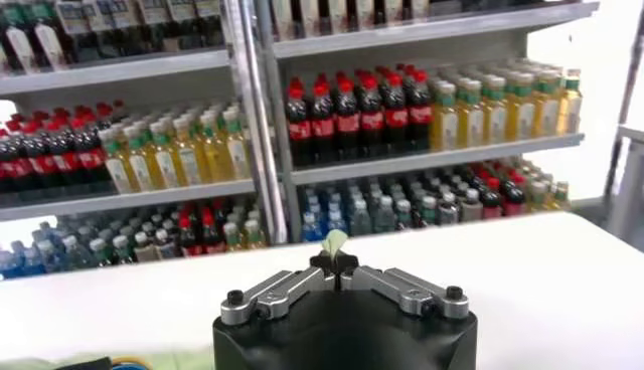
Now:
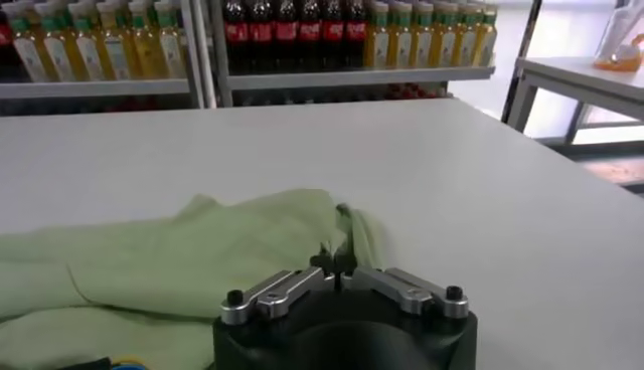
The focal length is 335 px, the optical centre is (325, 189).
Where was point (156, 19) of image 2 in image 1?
[224, 126]
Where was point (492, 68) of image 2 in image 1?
[581, 135]
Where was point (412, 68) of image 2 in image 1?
[486, 145]
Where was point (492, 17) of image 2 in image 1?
[575, 82]
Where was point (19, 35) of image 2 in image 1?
[110, 156]
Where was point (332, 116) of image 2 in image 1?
[421, 252]
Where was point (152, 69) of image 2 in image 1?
[220, 172]
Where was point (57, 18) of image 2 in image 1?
[141, 137]
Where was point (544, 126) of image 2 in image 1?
out of view
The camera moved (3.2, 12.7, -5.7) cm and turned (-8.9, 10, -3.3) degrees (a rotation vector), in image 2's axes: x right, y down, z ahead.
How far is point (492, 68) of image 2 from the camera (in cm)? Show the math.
In image 1: (581, 135)
Lens distortion: small
With the camera's turn undone = (581, 135) rotated by (8.9, -10, 3.3) degrees = (509, 101)
Shift in y = 101 − 68 = 33 px
Pixels from centre = 101 − 189 = -88 px
Depth = (focal length × move down − pixels from centre × move ahead) / shift = (335 × 12.7 − (-88) × (-5.7)) / 33 = (4254.5 − 501.6) / 33 = 3752.9 / 33 = 113.7 cm
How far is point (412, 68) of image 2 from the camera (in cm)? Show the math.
In image 1: (486, 145)
Lens distortion: small
With the camera's turn undone = (486, 145) rotated by (8.9, -10, 3.3) degrees = (426, 103)
Shift in y = 103 − 68 = 35 px
Pixels from centre = 103 − 189 = -86 px
Depth = (focal length × move down − pixels from centre × move ahead) / shift = (335 × 12.7 − (-86) × (-5.7)) / 35 = (4254.5 − 490.2) / 35 = 3764.3 / 35 = 107.6 cm
